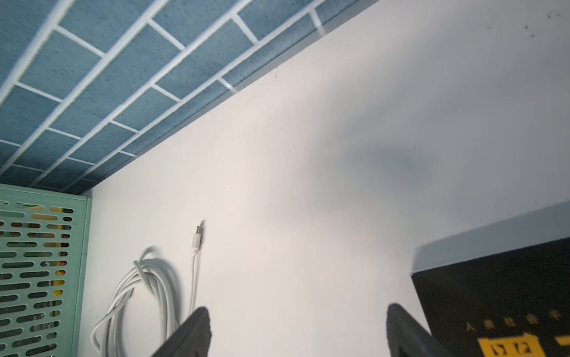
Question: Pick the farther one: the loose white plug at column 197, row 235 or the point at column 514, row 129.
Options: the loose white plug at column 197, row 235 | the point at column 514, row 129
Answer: the loose white plug at column 197, row 235

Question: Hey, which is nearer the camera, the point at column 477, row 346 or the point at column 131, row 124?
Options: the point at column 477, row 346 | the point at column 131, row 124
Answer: the point at column 477, row 346

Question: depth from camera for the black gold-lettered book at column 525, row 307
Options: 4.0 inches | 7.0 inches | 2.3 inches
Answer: 4.0 inches

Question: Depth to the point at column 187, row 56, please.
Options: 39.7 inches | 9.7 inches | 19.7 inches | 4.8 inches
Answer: 9.7 inches

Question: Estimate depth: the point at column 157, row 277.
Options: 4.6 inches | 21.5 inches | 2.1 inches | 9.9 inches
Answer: 9.9 inches

